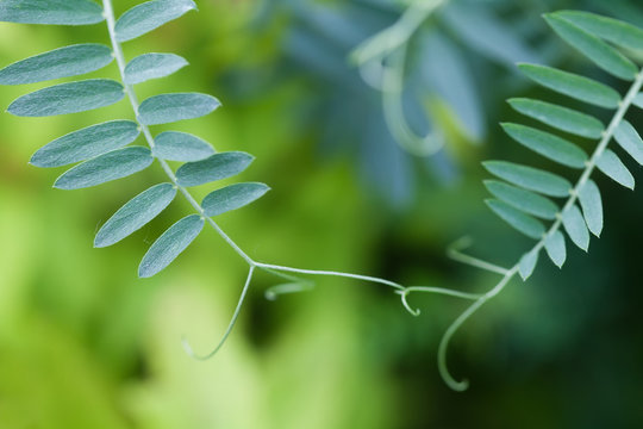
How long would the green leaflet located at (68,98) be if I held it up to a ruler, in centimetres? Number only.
1.9

